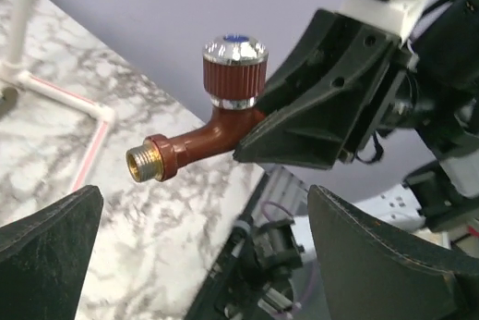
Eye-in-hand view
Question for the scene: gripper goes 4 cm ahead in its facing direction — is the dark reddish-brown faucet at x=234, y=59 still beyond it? Yes.
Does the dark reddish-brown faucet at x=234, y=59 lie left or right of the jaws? Right.
